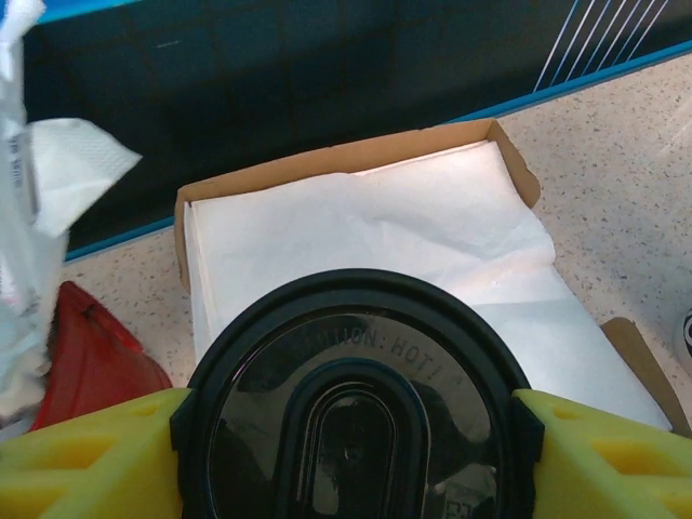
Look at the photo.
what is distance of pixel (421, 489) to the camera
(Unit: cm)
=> 8.4
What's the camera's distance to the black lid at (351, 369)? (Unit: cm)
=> 9.4
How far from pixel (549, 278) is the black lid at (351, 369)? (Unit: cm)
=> 18.9
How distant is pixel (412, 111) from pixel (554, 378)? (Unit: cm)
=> 22.9
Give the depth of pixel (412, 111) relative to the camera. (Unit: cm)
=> 34.2
